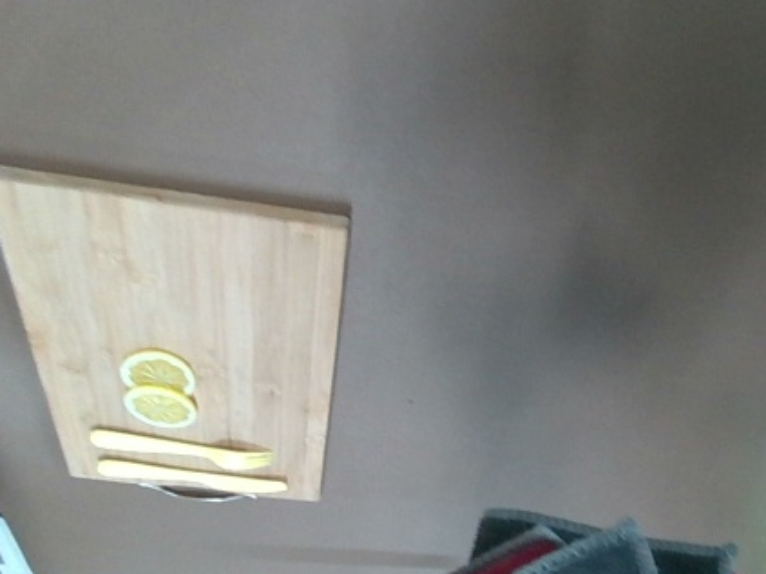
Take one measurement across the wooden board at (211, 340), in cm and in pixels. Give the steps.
Physical span: about 23.8 cm
Edge pixels: (23, 320), (333, 353)
Span in the image = sqrt((333 - 23)^2 + (353 - 320)^2) = 312 px
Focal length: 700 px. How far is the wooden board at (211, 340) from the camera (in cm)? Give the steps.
Distance = focal length * physical span / span in the image = 700 * 23.8 / 312 = 53.4 cm
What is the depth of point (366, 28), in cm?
40.2
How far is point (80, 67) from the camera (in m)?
0.42
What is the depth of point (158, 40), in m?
0.41
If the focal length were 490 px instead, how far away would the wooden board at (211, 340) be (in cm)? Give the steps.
Distance = focal length * physical span / span in the image = 490 * 23.8 / 312 = 37.4 cm
